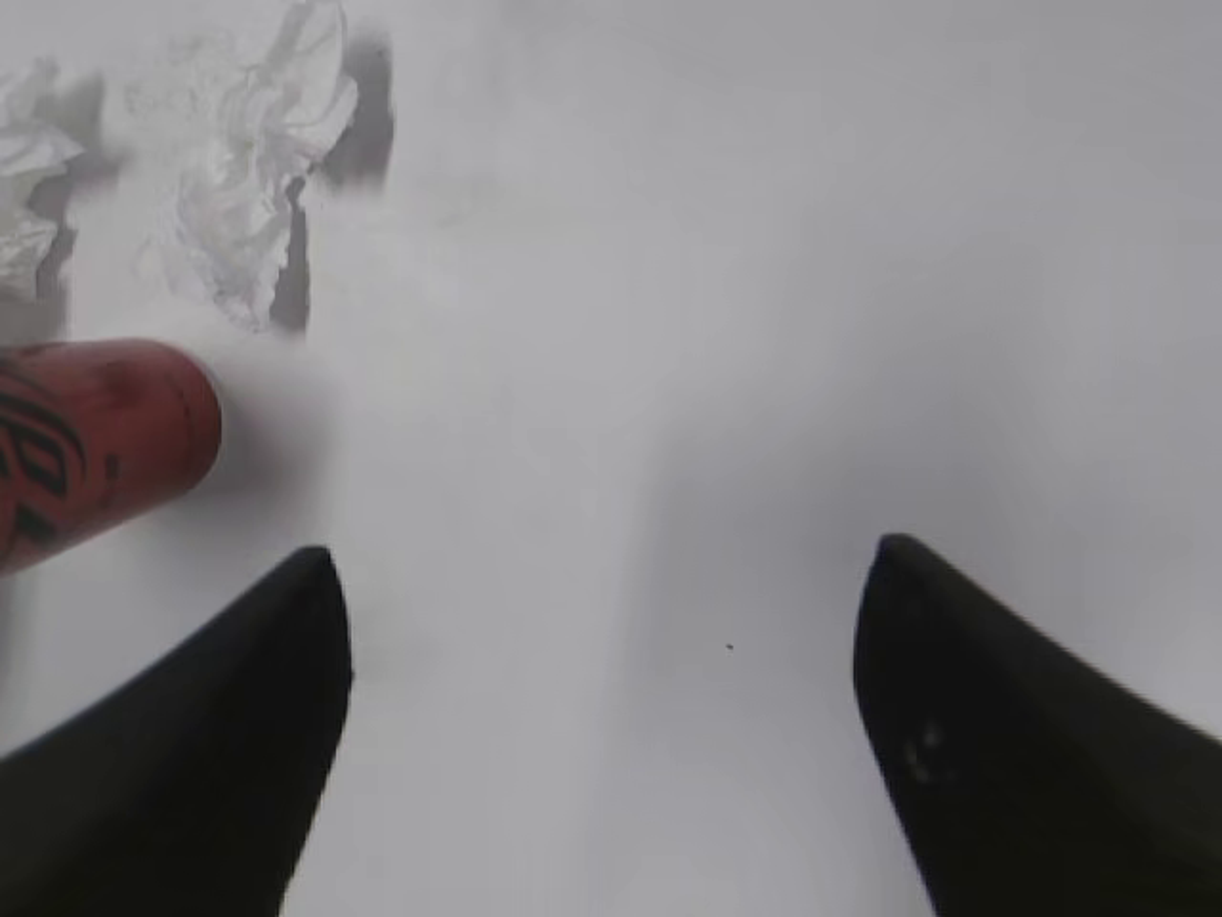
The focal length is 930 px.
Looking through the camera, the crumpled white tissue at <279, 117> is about 26.4 cm away.
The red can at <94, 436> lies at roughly 23.1 cm from the camera.
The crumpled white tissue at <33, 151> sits 29.2 cm from the camera.
